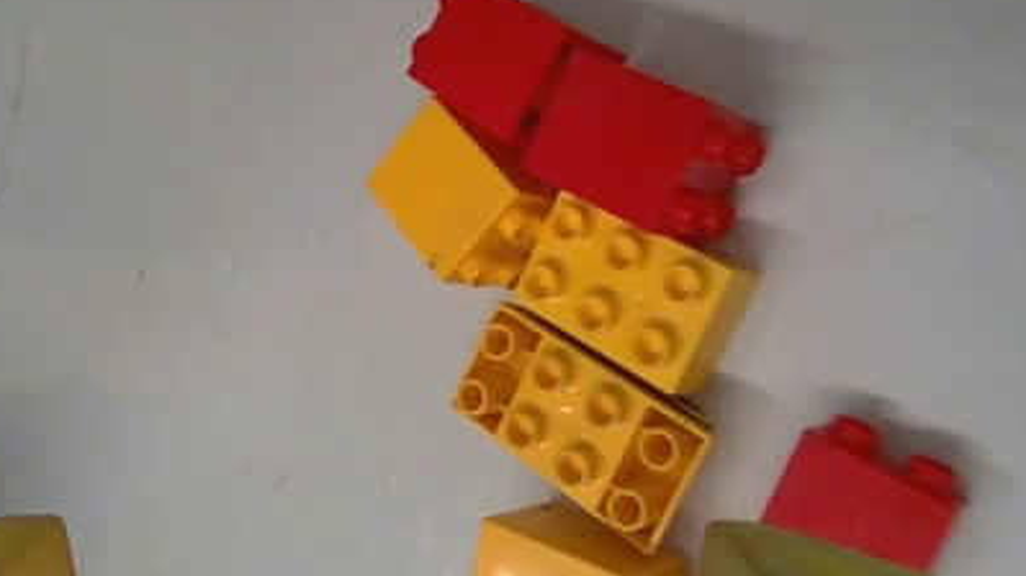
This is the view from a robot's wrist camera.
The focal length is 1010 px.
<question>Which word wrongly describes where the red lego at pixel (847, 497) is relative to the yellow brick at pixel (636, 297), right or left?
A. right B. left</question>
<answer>B.</answer>
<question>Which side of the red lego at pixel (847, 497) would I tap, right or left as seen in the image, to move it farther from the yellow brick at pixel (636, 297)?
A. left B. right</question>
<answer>A.</answer>
